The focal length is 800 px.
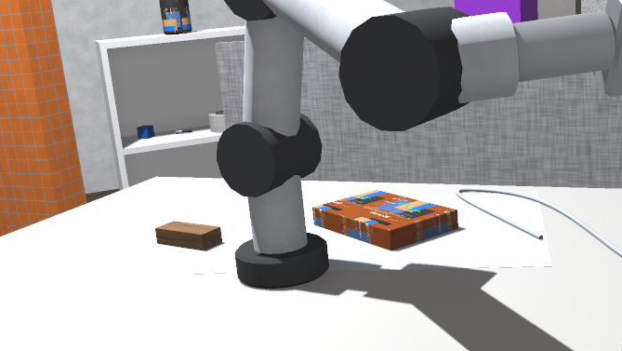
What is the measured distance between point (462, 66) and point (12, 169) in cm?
243.4

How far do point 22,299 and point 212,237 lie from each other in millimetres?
250

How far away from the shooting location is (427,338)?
73.9cm

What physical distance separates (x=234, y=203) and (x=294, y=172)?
0.420 m

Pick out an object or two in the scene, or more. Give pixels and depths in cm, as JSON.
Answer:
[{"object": "box", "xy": [385, 219], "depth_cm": 103.7}, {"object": "block", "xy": [189, 236], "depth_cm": 108.3}]

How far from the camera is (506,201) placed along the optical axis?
3.800 ft

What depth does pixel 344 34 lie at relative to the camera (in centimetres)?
64.8

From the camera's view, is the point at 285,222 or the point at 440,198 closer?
the point at 285,222

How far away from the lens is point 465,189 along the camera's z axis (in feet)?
4.041

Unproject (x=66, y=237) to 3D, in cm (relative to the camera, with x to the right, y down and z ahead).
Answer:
(-36.3, 9.3, 120.6)

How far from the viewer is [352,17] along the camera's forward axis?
0.646m

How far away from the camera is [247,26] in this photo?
863 millimetres

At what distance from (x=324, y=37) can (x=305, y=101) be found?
100.5 cm

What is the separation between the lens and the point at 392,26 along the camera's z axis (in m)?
0.560

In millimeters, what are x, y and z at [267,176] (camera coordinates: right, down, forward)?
(-48, 1, 875)

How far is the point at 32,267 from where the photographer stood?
42.48 inches

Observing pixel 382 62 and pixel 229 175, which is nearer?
pixel 382 62

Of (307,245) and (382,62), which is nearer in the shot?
(382,62)
